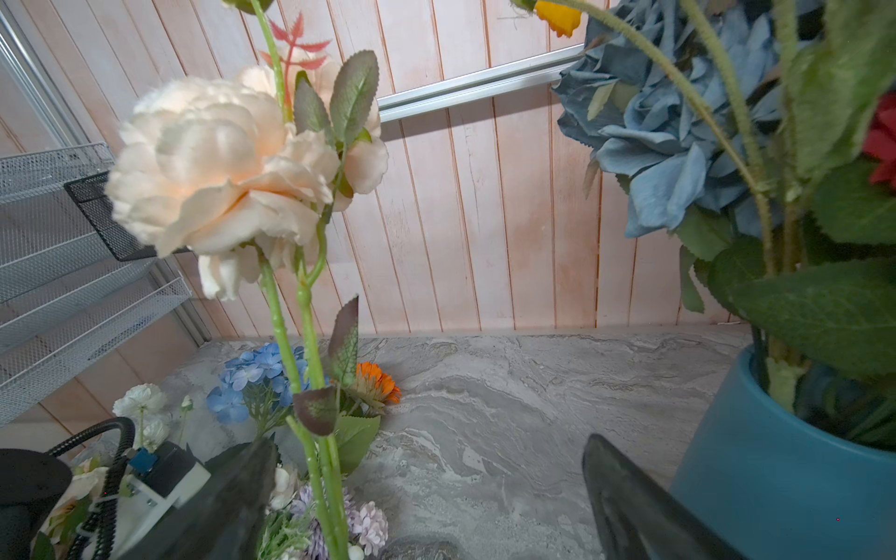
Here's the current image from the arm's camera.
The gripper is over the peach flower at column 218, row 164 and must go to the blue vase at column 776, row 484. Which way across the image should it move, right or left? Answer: right
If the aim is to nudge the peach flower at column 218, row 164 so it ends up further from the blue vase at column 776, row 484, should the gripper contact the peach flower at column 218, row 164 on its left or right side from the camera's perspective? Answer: right
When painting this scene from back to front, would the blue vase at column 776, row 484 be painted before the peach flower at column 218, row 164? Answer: yes
